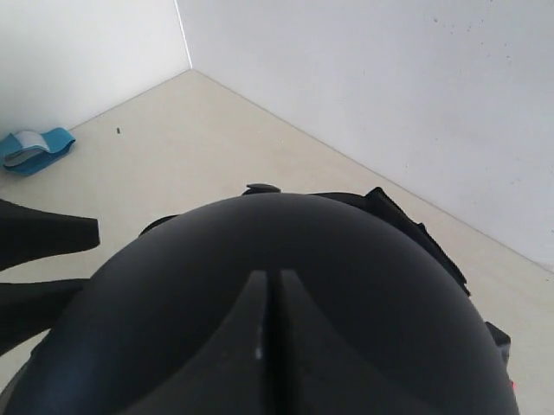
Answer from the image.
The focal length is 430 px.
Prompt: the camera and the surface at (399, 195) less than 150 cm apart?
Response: Yes.

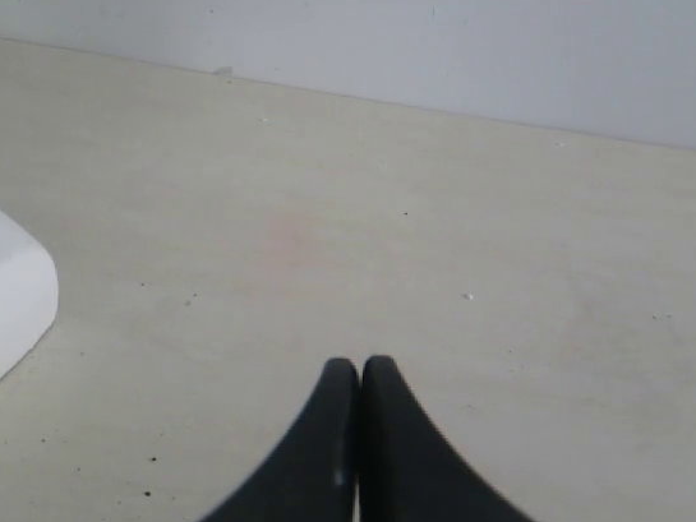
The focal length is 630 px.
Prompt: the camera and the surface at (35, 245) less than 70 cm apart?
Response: Yes.

